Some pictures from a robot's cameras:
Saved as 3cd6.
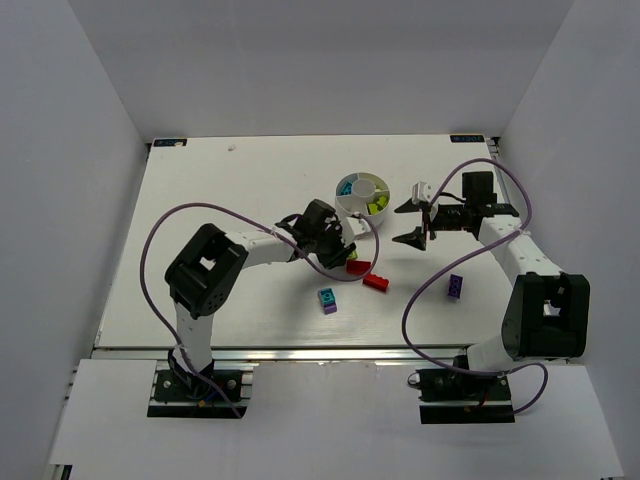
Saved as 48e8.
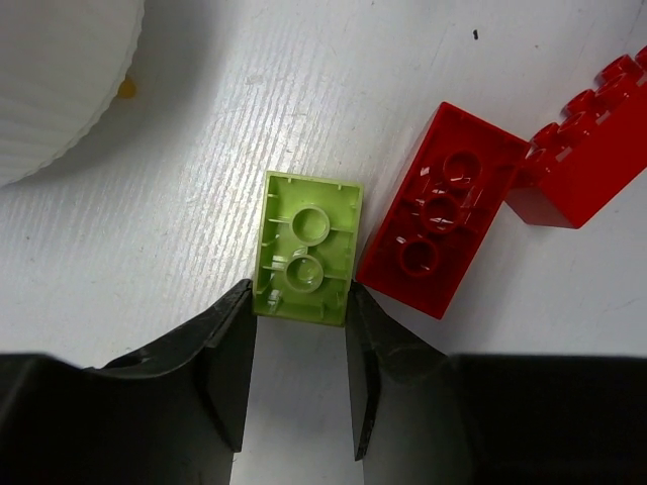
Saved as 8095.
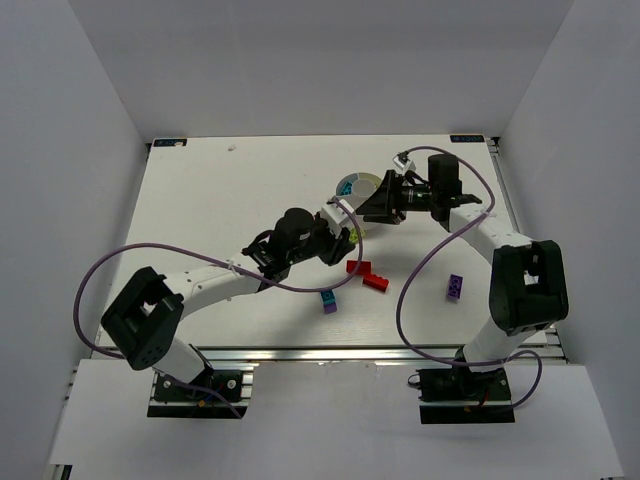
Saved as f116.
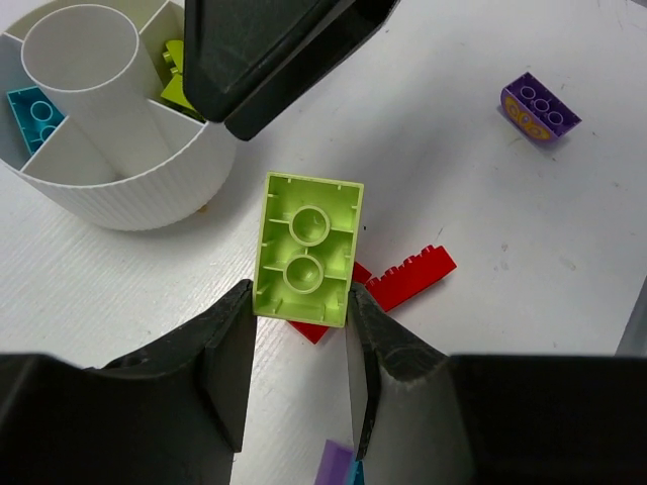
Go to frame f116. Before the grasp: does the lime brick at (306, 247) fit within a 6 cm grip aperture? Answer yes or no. Yes
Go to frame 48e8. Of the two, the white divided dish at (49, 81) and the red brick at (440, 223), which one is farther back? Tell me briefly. The red brick.
